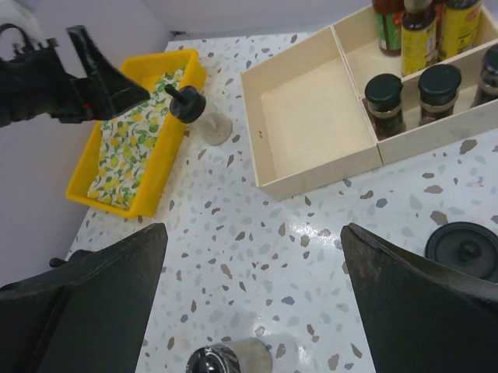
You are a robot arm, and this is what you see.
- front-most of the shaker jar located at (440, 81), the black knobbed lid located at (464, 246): black knobbed lid
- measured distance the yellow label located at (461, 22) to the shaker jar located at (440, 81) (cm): 10
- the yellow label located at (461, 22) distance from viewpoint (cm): 36
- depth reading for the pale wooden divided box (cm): 50
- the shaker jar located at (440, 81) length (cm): 6
